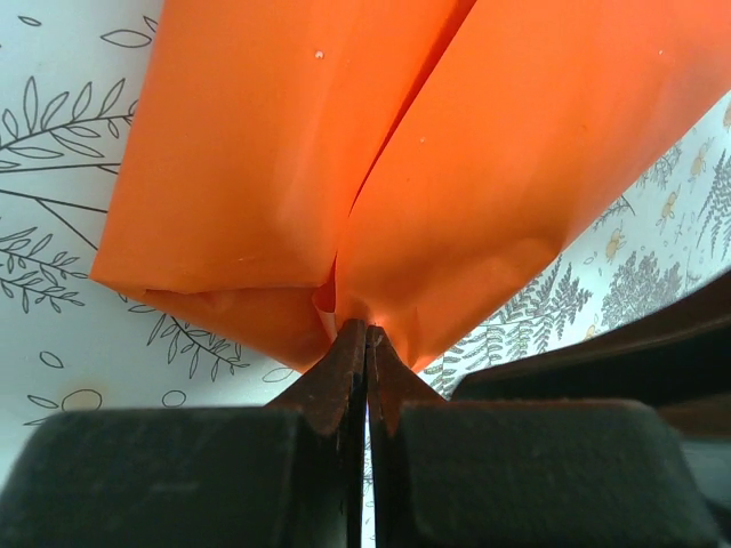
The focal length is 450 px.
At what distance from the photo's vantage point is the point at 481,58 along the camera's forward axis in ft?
0.449

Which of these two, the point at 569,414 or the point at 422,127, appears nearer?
the point at 569,414

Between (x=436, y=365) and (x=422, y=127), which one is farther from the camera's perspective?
(x=436, y=365)

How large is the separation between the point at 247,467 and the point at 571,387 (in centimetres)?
12.3

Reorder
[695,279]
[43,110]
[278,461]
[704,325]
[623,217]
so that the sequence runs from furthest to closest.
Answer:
[695,279] > [623,217] > [704,325] > [43,110] > [278,461]

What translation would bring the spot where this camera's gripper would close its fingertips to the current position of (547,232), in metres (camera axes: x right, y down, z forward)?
(0.068, -0.035, 0.017)

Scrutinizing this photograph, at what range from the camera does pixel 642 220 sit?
0.261 metres

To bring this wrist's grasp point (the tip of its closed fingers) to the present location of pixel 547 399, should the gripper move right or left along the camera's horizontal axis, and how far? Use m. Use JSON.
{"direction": "right", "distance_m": 0.054}

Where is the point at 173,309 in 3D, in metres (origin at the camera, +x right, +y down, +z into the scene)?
(-0.048, 0.009, 0.114)

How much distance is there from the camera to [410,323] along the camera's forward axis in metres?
0.152

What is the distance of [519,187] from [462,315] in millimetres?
49

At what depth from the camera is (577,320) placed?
0.253 meters

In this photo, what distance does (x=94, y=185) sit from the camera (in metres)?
0.098

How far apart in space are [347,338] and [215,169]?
5.7 centimetres

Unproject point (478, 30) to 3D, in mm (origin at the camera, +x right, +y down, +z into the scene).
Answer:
(35, -74, 134)

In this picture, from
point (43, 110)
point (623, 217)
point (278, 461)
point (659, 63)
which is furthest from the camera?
point (623, 217)

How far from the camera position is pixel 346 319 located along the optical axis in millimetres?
140

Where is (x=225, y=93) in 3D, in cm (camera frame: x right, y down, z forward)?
(-3.0, -4.1, 9.9)

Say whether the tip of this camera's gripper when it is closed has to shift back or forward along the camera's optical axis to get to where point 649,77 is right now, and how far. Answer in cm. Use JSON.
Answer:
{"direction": "forward", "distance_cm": 2.0}

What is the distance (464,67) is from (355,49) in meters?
0.041

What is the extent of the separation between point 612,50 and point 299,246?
0.438 feet

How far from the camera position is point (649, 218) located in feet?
0.870

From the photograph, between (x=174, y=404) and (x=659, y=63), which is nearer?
(x=174, y=404)

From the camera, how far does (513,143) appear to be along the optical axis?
0.149m

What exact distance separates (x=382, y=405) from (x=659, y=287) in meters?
0.309

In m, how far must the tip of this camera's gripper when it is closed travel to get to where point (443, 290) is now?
0.030

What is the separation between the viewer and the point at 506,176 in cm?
15.1
